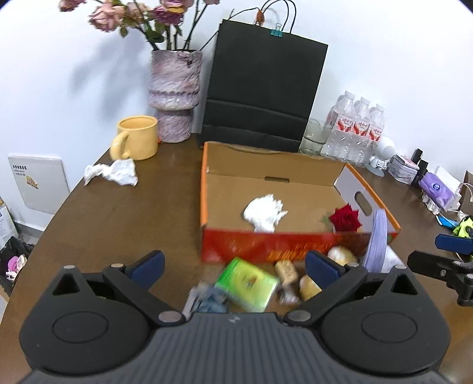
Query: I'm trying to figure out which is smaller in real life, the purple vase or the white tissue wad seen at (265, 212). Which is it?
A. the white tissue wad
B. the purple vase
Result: A
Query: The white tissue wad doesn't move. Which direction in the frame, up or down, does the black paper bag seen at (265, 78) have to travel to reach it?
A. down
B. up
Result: A
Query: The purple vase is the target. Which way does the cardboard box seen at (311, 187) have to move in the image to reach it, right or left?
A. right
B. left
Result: B
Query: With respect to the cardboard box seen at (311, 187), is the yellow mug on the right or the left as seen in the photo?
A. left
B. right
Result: A
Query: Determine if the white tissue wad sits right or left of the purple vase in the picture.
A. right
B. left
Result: A
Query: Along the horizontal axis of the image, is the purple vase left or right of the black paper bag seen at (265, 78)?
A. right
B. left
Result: B
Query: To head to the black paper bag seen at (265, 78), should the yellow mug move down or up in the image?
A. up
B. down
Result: A
